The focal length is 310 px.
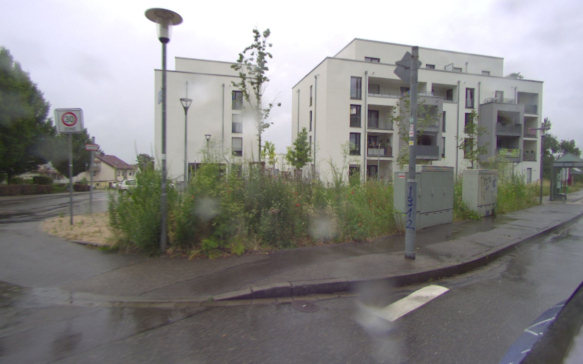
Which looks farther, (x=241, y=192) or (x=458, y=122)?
(x=458, y=122)

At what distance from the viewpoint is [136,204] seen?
236 inches

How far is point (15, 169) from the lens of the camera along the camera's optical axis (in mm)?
27354

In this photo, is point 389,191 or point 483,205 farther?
point 483,205

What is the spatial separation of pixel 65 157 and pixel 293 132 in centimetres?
3471

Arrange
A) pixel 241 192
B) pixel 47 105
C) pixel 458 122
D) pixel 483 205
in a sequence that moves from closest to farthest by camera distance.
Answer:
1. pixel 241 192
2. pixel 483 205
3. pixel 47 105
4. pixel 458 122

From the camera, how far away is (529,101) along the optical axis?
42104mm

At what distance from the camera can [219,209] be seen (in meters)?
5.52

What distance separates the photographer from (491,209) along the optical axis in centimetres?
1142

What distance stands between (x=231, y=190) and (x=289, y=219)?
51.6 inches

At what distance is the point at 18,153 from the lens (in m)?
24.4

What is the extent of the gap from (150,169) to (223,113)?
35.2m

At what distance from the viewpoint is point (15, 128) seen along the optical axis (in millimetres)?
23675

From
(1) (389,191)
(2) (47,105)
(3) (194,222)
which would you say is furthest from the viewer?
(2) (47,105)

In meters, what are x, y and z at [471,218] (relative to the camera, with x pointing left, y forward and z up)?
(-5.75, 10.17, -1.13)

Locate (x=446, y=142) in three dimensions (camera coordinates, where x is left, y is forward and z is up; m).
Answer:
(-18.20, 37.06, 4.50)

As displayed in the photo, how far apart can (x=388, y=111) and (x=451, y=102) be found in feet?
25.1

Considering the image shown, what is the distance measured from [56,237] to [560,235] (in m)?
12.1

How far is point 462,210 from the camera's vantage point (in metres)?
10.3

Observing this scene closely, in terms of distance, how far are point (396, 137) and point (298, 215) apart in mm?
31348

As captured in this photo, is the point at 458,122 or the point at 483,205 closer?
the point at 483,205

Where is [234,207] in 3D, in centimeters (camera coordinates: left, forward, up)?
(103, 559, -44)

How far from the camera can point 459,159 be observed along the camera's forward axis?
3737cm
